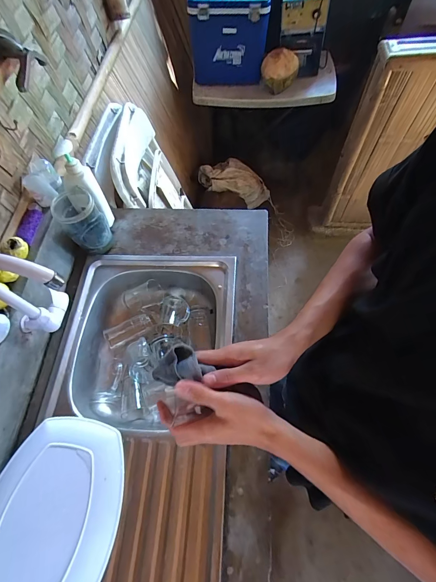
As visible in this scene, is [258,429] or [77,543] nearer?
[258,429]

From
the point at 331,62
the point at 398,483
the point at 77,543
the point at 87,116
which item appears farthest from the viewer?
the point at 331,62

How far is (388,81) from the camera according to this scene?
41.70 inches

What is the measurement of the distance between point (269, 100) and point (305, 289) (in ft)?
3.279

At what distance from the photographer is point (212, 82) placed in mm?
1535

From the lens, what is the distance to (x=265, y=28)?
1.360 metres

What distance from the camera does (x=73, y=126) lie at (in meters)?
0.908

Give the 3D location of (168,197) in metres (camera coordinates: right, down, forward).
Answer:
(-0.189, -0.356, 1.122)

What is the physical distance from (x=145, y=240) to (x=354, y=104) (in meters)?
2.011

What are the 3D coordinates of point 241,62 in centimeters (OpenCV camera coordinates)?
(11.7, -113.3, 146.5)

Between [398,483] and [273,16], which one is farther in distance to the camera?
[273,16]

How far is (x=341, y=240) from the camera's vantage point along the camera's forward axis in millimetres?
1798

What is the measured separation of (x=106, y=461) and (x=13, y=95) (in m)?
0.848

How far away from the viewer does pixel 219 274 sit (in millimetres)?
746

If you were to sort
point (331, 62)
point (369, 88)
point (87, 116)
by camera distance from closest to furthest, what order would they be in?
point (87, 116) → point (369, 88) → point (331, 62)

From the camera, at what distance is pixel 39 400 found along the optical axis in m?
0.662

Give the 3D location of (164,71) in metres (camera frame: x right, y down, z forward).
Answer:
(-0.279, -1.146, 1.546)

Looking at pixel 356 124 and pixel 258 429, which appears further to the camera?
pixel 356 124

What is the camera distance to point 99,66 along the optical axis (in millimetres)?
1075

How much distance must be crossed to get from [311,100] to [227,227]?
3.888 feet

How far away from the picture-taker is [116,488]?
556 mm

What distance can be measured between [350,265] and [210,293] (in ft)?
1.527

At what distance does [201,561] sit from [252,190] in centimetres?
170.9
